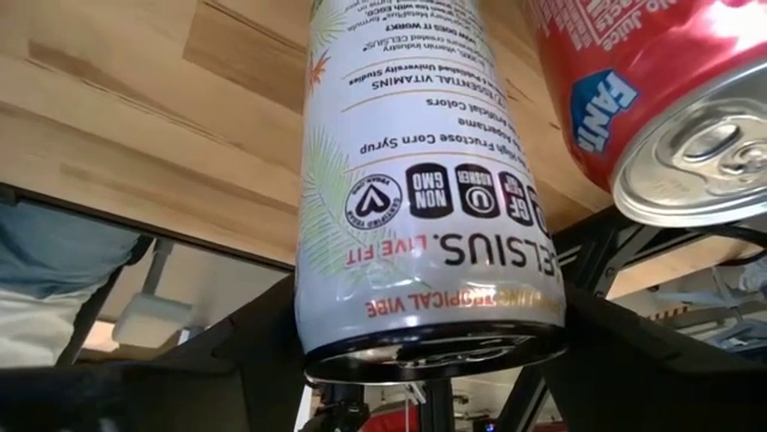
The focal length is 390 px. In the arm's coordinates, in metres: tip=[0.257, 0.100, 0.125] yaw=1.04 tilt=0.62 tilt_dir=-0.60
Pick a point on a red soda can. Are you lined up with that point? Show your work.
Red soda can: at (671, 109)
Where the gripper would land, going straight down: (428, 284)
Error right in the image ~ 0.043 m
Error up in the image ~ 0.051 m
Image right, in the arm's axes = (cos(yaw), sin(yaw)) = (cos(1.04), sin(1.04)) = (0.506, 0.862)
Image up, in the arm's axes = (-sin(yaw), cos(yaw)) = (-0.862, 0.506)
Move = error right * image right + error up * image up = 0.043 * (0.506, 0.862) + 0.051 * (-0.862, 0.506) = (-0.022, 0.063) m
Target = tip + move = (0.257, 0.100) + (-0.022, 0.063) = (0.235, 0.163) m
Length of the move = sqrt((-0.022)**2 + 0.063**2) = 0.067 m
Lined up (within 0.02 m)? 0.067 >= 0.02, so no
